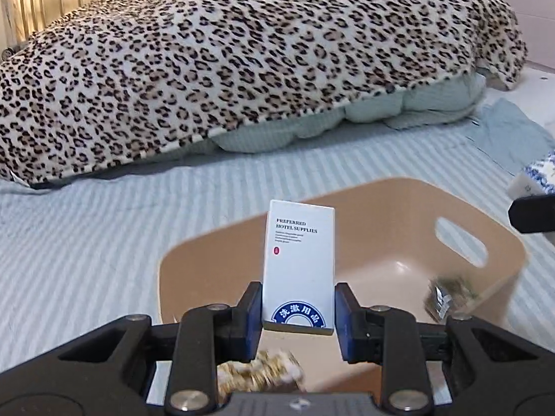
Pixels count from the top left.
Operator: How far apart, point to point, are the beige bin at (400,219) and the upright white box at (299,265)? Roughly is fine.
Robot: Approximately 0.31 meters.
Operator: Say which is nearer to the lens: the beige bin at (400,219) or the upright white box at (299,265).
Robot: The upright white box.
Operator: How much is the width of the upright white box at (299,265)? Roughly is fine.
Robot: Approximately 0.03 meters.
